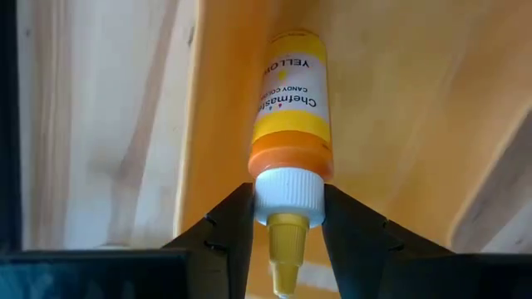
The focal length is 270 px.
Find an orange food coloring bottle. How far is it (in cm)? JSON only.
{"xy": [291, 158], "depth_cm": 9.5}
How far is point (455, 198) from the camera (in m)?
0.191
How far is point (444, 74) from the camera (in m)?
0.158
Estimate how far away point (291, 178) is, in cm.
9.2
